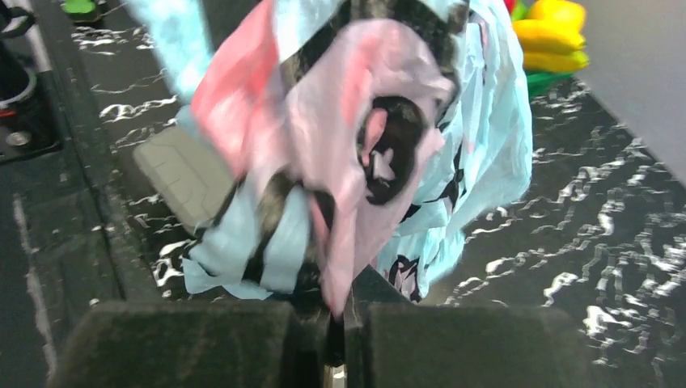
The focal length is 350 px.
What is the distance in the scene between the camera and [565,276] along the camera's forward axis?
1.387 ft

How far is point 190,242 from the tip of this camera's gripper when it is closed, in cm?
27.7

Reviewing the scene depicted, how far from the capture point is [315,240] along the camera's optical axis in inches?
3.36

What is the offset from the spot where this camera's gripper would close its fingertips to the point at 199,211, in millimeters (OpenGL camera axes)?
(-139, 6, -193)

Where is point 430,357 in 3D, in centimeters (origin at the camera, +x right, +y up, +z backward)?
(0.8, -1.4, -3.1)

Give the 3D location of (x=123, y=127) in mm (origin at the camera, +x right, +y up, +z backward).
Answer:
(-268, 86, -423)

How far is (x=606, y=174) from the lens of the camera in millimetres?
509

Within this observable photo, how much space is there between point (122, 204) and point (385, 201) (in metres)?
0.388

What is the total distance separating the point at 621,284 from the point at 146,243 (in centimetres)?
55.9

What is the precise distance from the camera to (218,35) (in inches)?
3.26

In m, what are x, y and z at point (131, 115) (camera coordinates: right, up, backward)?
(-0.264, 0.103, -0.432)

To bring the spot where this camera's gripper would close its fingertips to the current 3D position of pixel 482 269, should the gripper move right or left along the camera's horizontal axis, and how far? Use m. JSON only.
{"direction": "right", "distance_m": 0.165}

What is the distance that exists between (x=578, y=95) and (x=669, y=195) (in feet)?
0.659

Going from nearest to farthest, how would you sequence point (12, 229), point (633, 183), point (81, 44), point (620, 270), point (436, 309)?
point (436, 309), point (12, 229), point (620, 270), point (81, 44), point (633, 183)

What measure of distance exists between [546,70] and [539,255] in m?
0.259

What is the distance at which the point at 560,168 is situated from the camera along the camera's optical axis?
50.0 centimetres

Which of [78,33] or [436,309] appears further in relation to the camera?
[78,33]

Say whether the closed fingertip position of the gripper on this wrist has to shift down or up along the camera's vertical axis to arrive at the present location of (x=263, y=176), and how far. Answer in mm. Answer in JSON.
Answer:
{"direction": "up", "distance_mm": 24}

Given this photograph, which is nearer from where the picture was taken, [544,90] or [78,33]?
[78,33]

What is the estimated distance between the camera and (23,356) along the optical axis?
0.305m

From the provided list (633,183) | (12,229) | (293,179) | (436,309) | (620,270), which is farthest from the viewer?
(633,183)

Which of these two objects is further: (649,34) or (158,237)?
(649,34)

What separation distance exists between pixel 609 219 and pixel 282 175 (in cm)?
54.3

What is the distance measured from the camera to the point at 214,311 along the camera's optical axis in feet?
0.112

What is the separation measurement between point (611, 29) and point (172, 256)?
687mm

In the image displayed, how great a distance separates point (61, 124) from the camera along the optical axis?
0.417m

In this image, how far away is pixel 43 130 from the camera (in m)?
0.402
